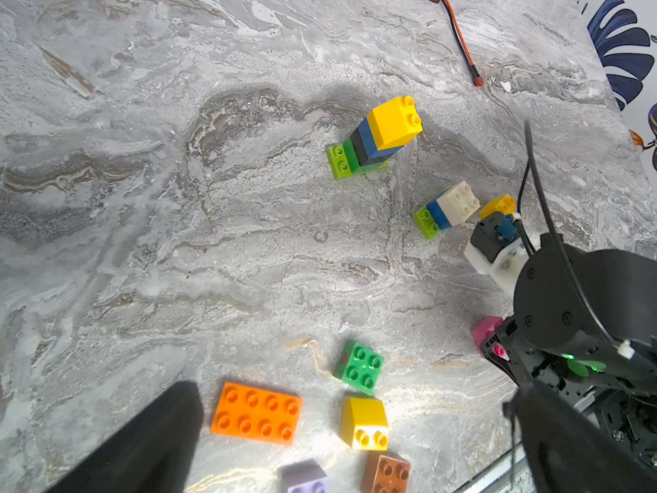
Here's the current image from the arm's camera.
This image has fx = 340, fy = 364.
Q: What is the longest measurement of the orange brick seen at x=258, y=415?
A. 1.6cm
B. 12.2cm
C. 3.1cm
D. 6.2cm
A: D. 6.2cm
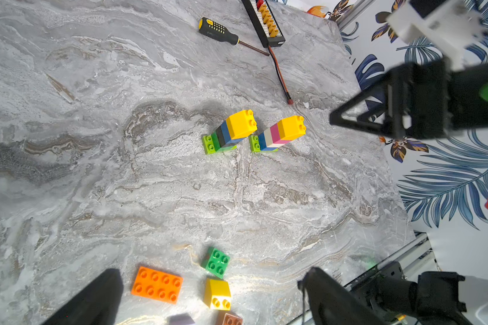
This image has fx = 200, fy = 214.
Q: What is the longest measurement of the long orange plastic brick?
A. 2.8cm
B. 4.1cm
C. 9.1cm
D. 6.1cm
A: D. 6.1cm
